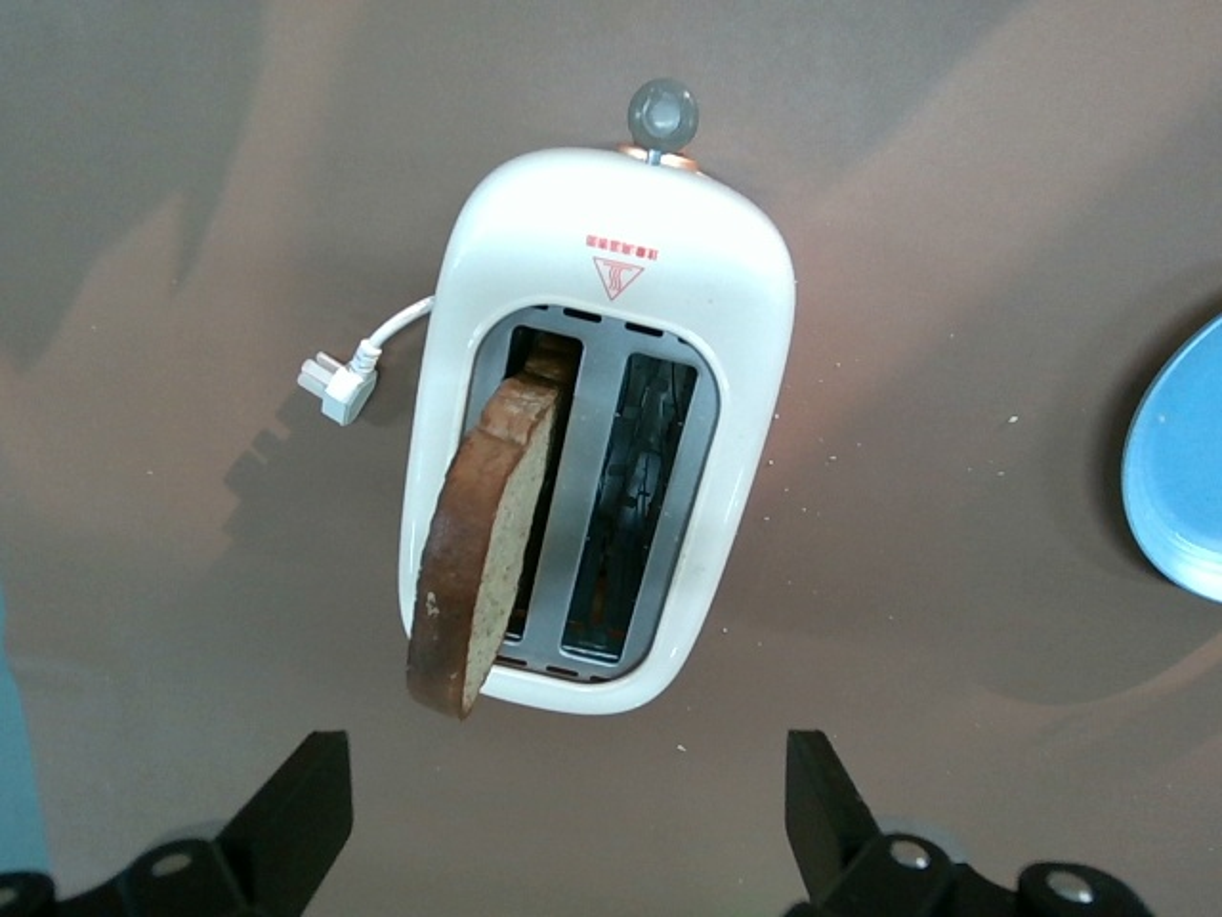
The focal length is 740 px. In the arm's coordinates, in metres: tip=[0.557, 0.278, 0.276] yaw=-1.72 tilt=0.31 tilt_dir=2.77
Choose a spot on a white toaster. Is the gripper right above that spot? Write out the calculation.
White toaster: at (615, 207)
Going straight down, the gripper lands at: (612, 499)
Gap right in the image ≈ 0.004 m
Gap up in the image ≈ 0.107 m
Image right, in the arm's axes = (cos(yaw), sin(yaw)) = (cos(-1.72), sin(-1.72)) = (-0.149, -0.989)
Image up, in the arm's axes = (-sin(yaw), cos(yaw)) = (0.989, -0.149)
Move = gap right · image right + gap up · image up = 0.004 · (-0.149, -0.989) + 0.107 · (0.989, -0.149) = (0.105, -0.020) m
Goal = tip + move = (0.557, 0.278) + (0.105, -0.020) = (0.662, 0.258) m
Distance to move = √(0.105² + (-0.020)²) = 0.107 m
Lined up (within 0.02 m)? 0.107 ≥ 0.02, so no
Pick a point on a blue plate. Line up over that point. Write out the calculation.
Blue plate: at (1184, 480)
Going straight down, the gripper lands at: (612, 499)
Gap right in the image ≈ 0.321 m
Gap up in the image ≈ -0.056 m, ignoring height (the point only appears above the landing spot because of the viewpoint)
Image right, in the arm's axes = (cos(yaw), sin(yaw)) = (cos(-1.72), sin(-1.72)) = (-0.149, -0.989)
Image up, in the arm's axes = (-sin(yaw), cos(yaw)) = (0.989, -0.149)
Move = gap right · image right + gap up · image up = 0.321 · (-0.149, -0.989) + (-0.056) · (0.989, -0.149) = (-0.103, -0.309) m
Goal = tip + move = (0.557, 0.278) + (-0.103, -0.309) = (0.454, -0.031) m
Distance to move = √((-0.103)² + (-0.309)²) = 0.326 m
Lined up already (within 0.02 m)? 0.326 ≥ 0.02, so no
